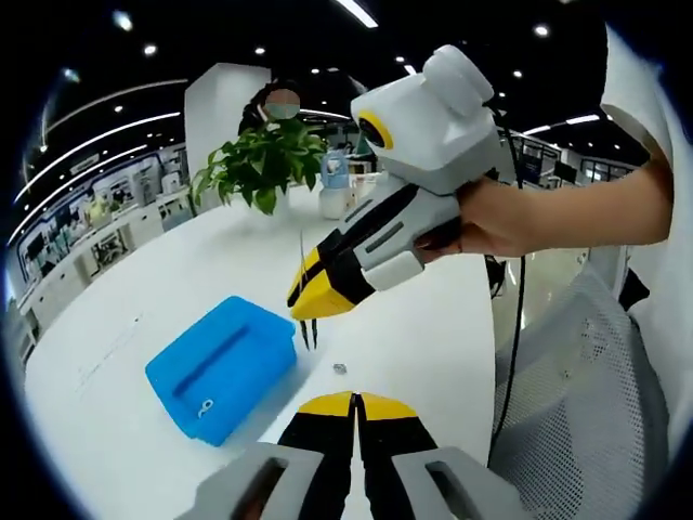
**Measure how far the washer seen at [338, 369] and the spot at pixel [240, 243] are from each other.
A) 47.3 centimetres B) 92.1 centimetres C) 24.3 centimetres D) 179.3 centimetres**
A

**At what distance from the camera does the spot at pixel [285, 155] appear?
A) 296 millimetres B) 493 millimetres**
B

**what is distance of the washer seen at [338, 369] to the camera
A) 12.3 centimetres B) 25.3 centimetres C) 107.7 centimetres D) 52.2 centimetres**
B

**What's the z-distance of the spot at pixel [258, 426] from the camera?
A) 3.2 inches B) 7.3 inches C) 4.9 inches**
B

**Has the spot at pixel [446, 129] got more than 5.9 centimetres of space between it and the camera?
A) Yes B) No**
A

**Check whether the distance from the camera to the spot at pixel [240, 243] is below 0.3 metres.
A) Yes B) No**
B

